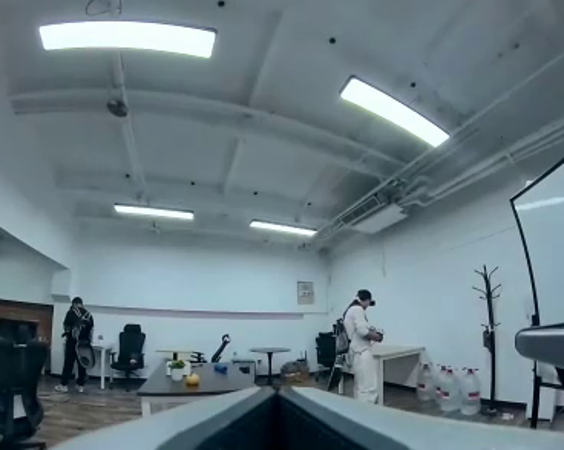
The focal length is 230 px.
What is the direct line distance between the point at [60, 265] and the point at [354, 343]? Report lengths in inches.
198.2 in
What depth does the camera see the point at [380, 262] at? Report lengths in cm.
412.8 cm
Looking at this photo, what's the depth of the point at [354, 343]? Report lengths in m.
2.363 m
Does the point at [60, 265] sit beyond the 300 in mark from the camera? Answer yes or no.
no
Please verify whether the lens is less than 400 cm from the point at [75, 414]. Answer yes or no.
yes
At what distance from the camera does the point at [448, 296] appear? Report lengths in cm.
274.2 cm
